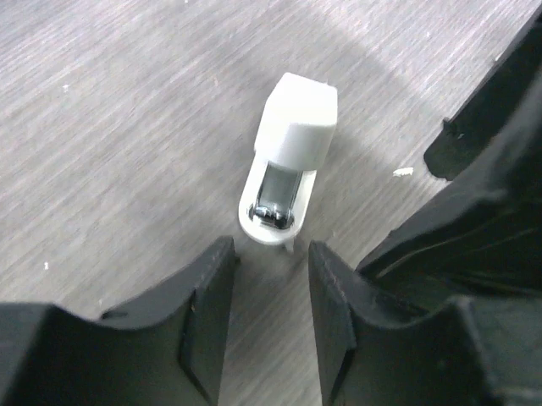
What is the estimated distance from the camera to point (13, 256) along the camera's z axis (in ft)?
0.465

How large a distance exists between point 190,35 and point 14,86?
81mm

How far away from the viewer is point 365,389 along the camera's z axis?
2.63 inches

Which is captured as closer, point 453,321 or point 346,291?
point 453,321

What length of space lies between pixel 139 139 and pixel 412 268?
0.125 meters

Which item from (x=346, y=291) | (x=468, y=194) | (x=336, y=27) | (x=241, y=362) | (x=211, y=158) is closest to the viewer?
(x=468, y=194)

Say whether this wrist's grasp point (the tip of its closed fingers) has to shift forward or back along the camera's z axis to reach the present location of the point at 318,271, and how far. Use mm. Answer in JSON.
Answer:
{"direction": "back", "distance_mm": 18}

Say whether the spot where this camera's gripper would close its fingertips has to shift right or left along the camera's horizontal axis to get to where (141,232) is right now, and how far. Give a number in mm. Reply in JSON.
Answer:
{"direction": "left", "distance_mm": 52}

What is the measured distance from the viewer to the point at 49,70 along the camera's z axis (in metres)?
0.164

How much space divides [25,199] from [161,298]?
99mm

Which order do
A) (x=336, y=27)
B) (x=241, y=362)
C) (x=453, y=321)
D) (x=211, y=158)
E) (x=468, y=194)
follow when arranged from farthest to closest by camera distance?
(x=336, y=27), (x=211, y=158), (x=241, y=362), (x=468, y=194), (x=453, y=321)

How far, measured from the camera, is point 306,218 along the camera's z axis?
0.527 ft

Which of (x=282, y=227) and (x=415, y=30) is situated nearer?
(x=282, y=227)

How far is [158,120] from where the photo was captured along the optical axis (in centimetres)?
16.4

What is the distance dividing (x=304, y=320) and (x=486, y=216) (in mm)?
100

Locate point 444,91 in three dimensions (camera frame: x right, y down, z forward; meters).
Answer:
(0.091, -0.058, 0.189)

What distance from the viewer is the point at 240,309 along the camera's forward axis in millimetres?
147

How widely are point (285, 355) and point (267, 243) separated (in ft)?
0.149

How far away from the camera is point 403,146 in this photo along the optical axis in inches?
6.96

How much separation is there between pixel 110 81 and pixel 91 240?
7.3 centimetres

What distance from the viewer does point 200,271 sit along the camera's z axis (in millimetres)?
106

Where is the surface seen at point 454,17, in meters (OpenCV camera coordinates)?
(0.104, -0.105, 0.203)

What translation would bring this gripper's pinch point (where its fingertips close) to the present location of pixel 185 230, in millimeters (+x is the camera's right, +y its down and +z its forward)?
(-35, -7, 3)

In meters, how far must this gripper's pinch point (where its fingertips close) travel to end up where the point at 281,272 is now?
0.012

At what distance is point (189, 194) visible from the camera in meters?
0.157

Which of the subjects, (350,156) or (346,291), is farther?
(350,156)

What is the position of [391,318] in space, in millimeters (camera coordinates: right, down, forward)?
(23, 22, 70)
